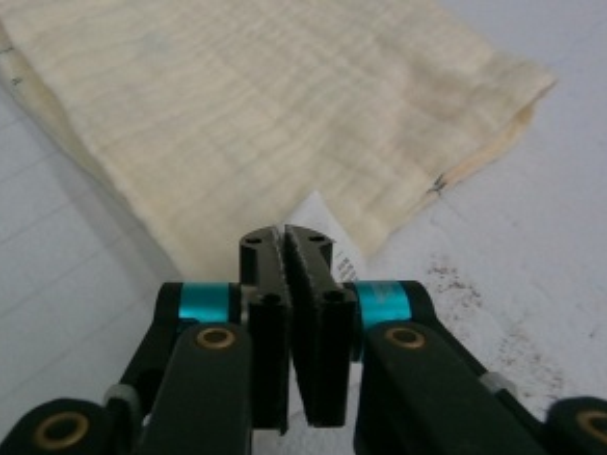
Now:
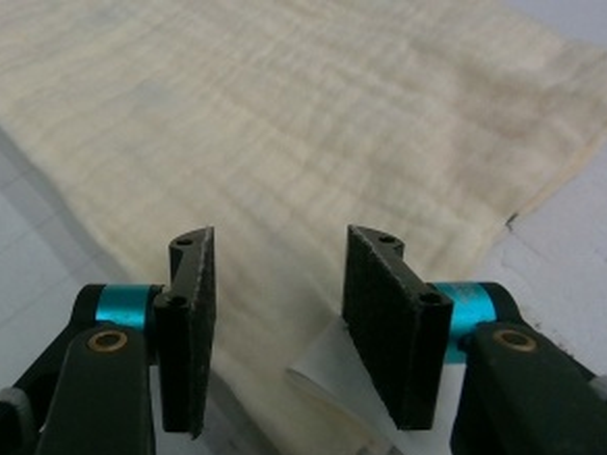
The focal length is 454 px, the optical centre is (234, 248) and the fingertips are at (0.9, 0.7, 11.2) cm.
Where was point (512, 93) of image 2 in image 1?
[449, 87]
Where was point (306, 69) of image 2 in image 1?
[288, 45]
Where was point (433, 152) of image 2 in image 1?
[382, 123]
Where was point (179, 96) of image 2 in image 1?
[179, 50]
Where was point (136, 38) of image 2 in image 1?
out of view
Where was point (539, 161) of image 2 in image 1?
[463, 138]
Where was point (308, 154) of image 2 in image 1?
[280, 113]
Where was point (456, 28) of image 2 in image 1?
[413, 29]
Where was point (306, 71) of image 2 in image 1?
[288, 47]
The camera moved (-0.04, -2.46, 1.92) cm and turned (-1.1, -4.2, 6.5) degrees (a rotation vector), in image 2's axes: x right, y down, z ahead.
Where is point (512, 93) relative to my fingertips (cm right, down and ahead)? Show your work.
Match in image 1: (449, 87)
Lens distortion: small
With the camera's turn undone = (449, 87) rotated by (1.1, 4.2, -6.5) degrees = (472, 45)
Shift in y = 45 - 93 = -48 px
Pixels from centre = 45 - 248 = -203 px
Depth = (focal length * move down - pixels from centre * move ahead) / shift = (454 * (-2.46) - (-203) * 1.92) / (-48) = (-1116.84 - (-389.76)) / (-48) = -727.08 / (-48) = 15.1 cm
Right of the camera = (x - centre x) * depth / focal length = (512 - 234) * 15.1 / 454 = 9.2 cm
Down from the camera = (y - centre y) * depth / focal length = (93 - 248) * 15.1 / 454 = -5.2 cm
From the fingertips = (right, down, depth) - fingertips = (9.2, -5.2, 15.1) - (0.9, 0.7, 11.2) = (8.3, -5.9, 3.9) cm
Would the fingertips close on that exact spot? no
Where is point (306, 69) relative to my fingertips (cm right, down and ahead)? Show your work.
Match in image 1: (288, 45)
Lens distortion: small
With the camera's turn undone = (288, 45) rotated by (1.1, 4.2, -6.5) degrees = (298, 26)
Shift in y = 26 - 69 = -43 px
Pixels from centre = 26 - 248 = -222 px
Depth = (focal length * move down - pixels from centre * move ahead) / shift = (454 * (-2.46) - (-222) * 1.92) / (-43) = (-1116.84 - (-426.24)) / (-43) = -690.6 / (-43) = 16.1 cm
Right of the camera = (x - centre x) * depth / focal length = (306 - 234) * 16.1 / 454 = 2.6 cm
Down from the camera = (y - centre y) * depth / focal length = (69 - 248) * 16.1 / 454 = -6.3 cm
From the fingertips = (right, down, depth) - fingertips = (2.6, -6.3, 16.1) - (0.9, 0.7, 11.2) = (1.7, -7.0, 4.9) cm
Would the fingertips close on that exact spot? no
